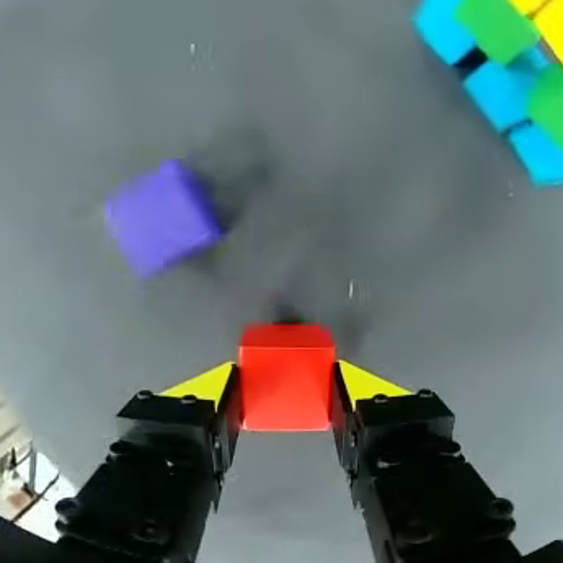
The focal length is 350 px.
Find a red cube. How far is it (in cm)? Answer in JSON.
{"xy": [284, 358], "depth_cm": 10.0}
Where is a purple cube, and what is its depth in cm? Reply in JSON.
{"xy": [162, 221], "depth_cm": 10.6}
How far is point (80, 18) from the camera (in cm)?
12.9
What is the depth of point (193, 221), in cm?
10.6
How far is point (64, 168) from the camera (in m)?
0.133
